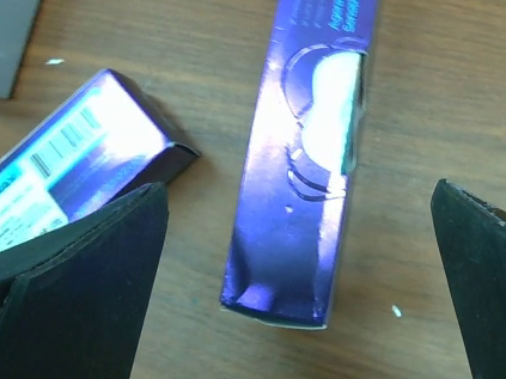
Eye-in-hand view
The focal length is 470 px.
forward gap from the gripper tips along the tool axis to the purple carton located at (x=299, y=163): 2.3 cm
